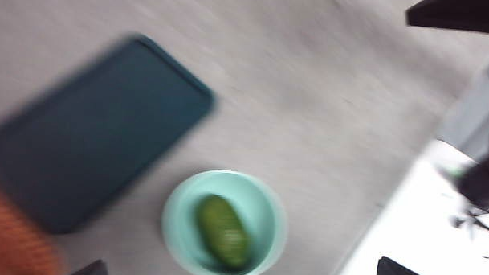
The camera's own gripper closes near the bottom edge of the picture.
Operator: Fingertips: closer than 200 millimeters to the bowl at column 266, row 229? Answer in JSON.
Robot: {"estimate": false}
